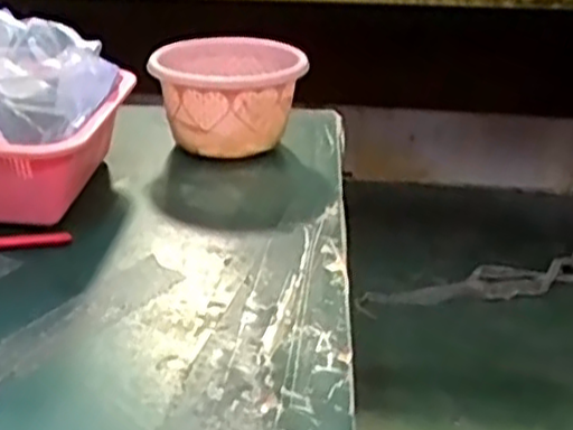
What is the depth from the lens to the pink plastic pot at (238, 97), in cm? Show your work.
Edges: (146, 67), (309, 67)
True size across the view ≈ 15.5 cm
Apparent size = 309 - 146 = 163 px
Focal length ≈ 820 px
Distance from the camera = focal length × true size / apparent size = 820 × 15.5 / 163 = 78.0 cm
